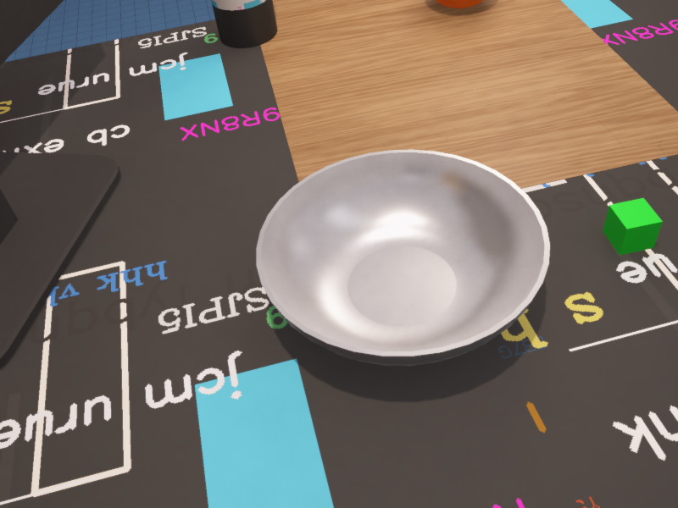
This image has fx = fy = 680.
Which one is more in the foreground, the block at (631,226) or the point at (24,11)?
Options: the point at (24,11) | the block at (631,226)
the block at (631,226)
How far is the bowl at (402,256) located from the block at (631,226)?
Options: 26.7 cm | 14.4 cm
14.4 cm
Next, the distance between the point at (441,316) and the point at (25,303).
Options: 27.1 cm | 58.3 cm
27.1 cm
